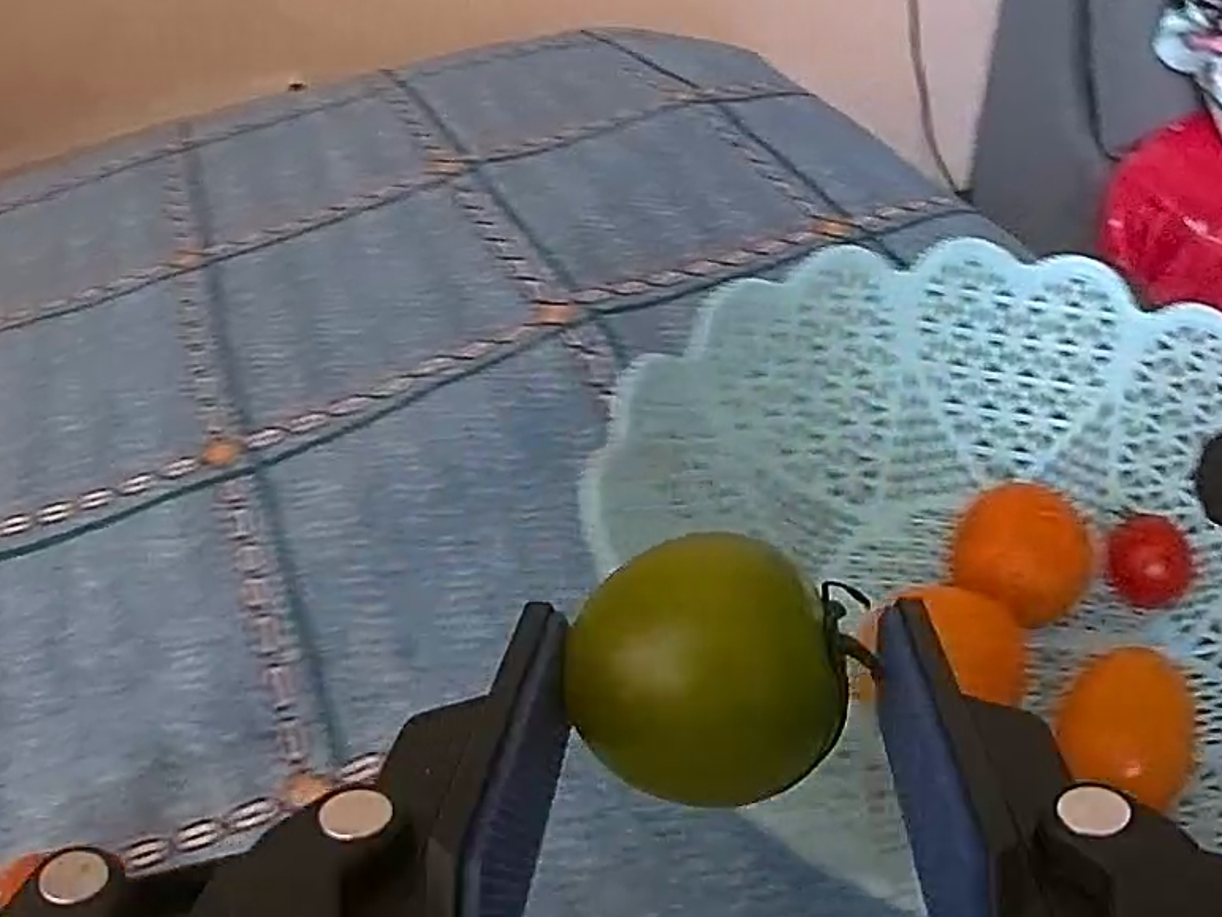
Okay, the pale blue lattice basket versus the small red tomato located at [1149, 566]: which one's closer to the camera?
small red tomato
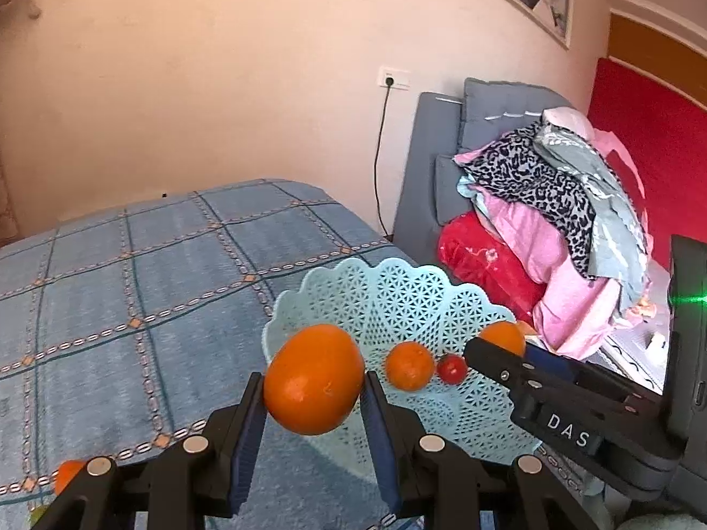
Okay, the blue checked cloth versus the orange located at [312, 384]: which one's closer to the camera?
orange
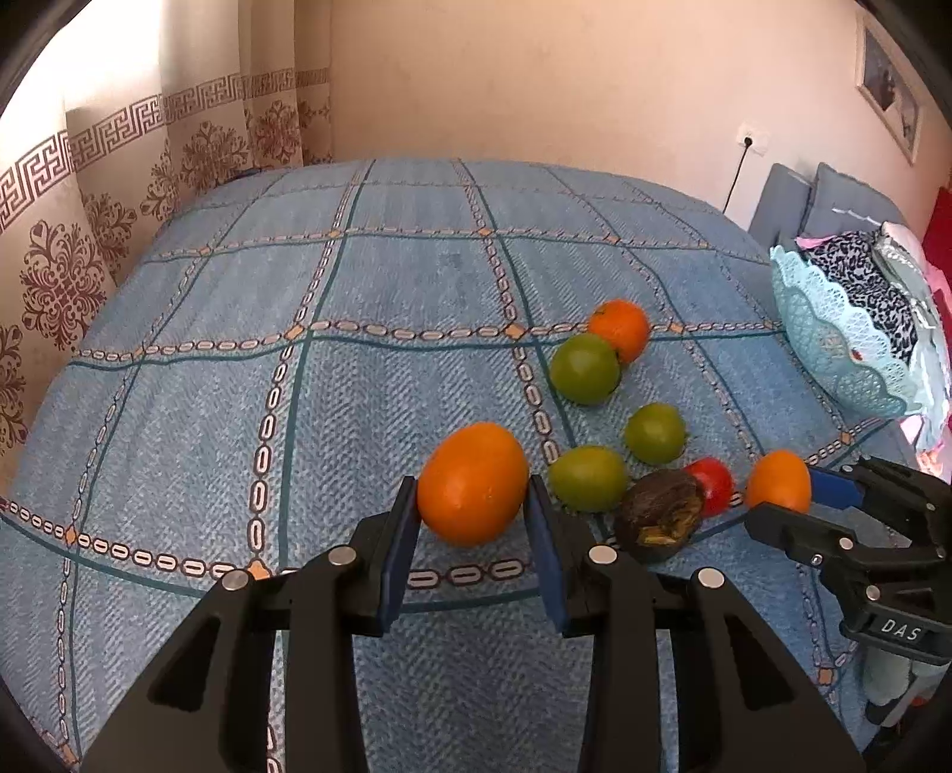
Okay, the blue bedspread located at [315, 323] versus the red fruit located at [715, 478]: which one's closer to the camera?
red fruit
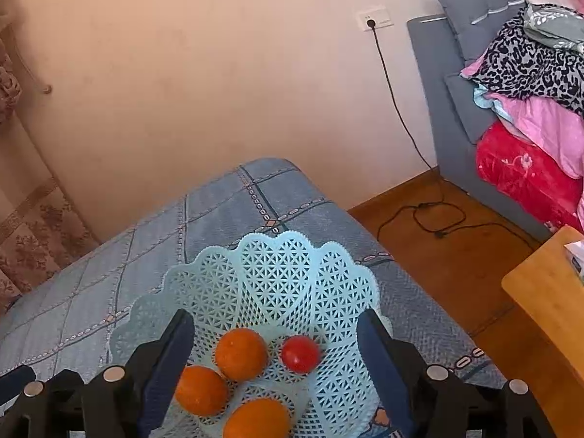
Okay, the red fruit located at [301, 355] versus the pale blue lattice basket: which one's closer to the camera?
red fruit
